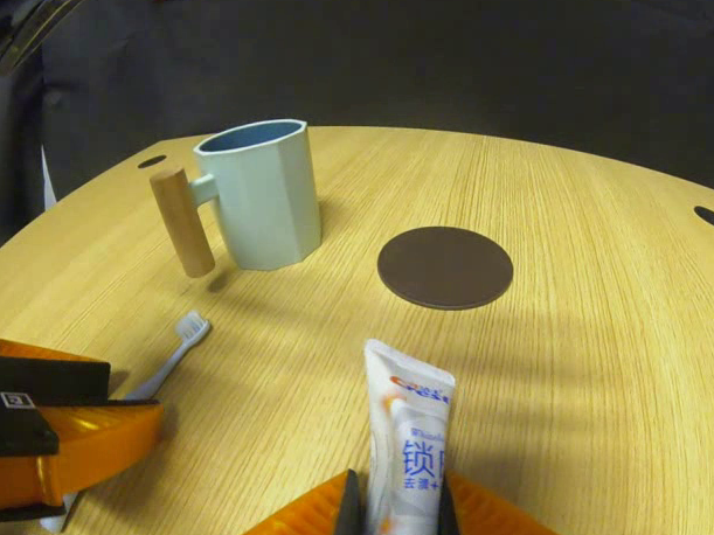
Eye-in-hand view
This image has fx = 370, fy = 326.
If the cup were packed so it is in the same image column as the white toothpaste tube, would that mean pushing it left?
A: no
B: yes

A: no

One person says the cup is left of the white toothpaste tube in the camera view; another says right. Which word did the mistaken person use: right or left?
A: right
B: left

A: right

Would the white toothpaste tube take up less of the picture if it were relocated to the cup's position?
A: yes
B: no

A: yes

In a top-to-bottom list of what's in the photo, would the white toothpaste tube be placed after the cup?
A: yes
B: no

A: yes

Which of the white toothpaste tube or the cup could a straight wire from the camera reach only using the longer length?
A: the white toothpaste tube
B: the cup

B: the cup

